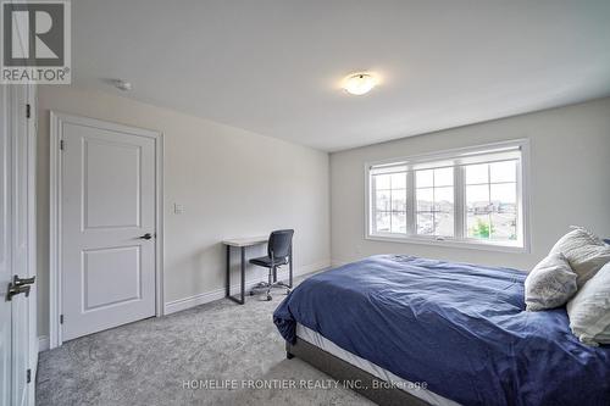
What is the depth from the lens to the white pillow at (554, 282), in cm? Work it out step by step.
Edges: (551, 254), (551, 308)
Physical size parallel to the image plane ≈ 29.9 cm
Apparent size = 308 - 254 = 54 px
Focal length ≈ 250 px
Distance from the camera = focal length * physical size / apparent size = 250 * 29.9 / 54 = 138.4 cm
